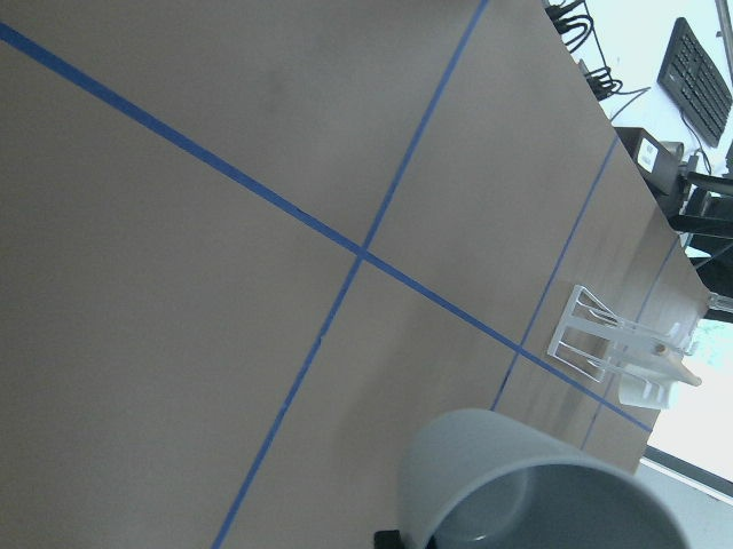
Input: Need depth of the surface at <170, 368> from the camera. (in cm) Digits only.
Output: 47.2
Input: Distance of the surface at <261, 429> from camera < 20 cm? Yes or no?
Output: No.
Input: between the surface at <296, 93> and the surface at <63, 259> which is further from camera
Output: surface at <296, 93>
